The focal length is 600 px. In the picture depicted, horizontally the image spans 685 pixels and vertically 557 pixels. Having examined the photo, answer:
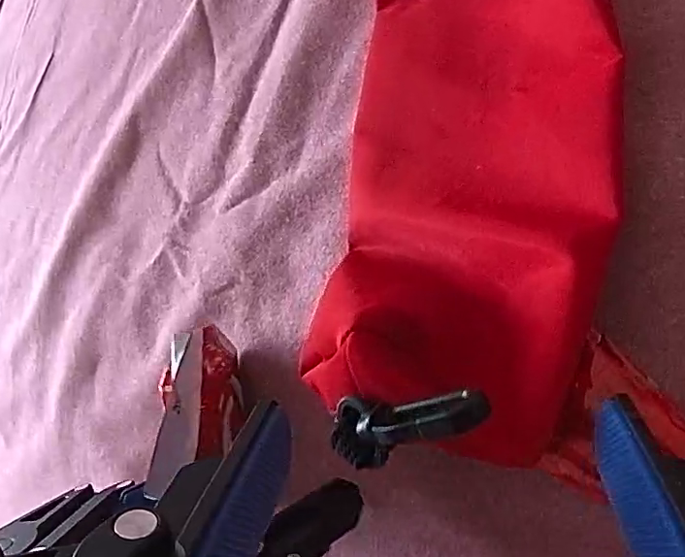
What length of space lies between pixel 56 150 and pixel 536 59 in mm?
329

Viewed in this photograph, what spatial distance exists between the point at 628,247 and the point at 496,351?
5.3cm

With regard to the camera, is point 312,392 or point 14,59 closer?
point 312,392

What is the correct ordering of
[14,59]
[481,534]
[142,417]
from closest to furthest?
[481,534] → [142,417] → [14,59]

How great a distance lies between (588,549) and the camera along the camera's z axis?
0.156 meters

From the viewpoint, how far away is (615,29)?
5.78 inches

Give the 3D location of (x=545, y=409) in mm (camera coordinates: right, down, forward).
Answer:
(48, 32, 135)

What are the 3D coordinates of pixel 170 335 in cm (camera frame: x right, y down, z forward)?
(-8.2, 2.7, 27.3)

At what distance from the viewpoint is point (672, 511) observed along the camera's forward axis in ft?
0.251

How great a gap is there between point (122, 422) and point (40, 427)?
107mm

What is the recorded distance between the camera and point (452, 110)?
187mm

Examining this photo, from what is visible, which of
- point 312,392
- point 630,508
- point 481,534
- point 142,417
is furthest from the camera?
point 142,417

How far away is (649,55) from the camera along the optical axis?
156 mm

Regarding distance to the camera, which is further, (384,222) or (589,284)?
(384,222)

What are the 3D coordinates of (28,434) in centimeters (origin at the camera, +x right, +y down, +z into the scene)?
(-22.1, 10.7, 36.3)

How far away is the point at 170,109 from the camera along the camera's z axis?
292 mm

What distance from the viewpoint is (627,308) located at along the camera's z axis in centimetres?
15.7

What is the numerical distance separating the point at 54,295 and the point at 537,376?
30.9 centimetres

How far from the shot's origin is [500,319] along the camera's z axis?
0.149m

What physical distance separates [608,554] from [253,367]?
0.152 metres

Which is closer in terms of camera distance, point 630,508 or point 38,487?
point 630,508

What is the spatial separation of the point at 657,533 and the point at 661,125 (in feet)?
0.400

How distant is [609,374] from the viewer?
0.143 meters
